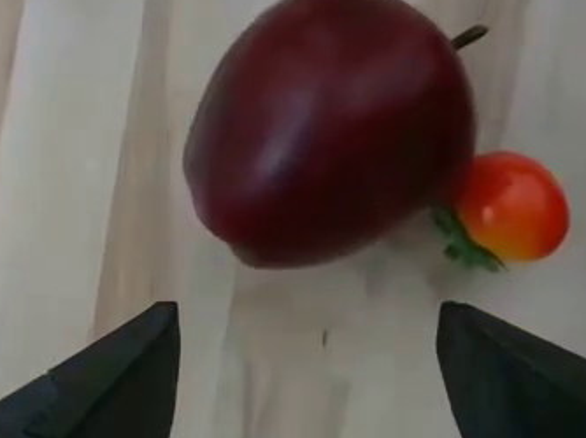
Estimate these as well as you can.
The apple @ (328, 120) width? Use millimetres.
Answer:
roughly 74mm
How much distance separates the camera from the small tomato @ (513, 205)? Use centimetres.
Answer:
roughly 15.2cm
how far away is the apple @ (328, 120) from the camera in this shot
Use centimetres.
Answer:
roughly 12.5cm
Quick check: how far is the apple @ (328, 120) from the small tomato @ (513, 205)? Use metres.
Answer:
roughly 0.062m
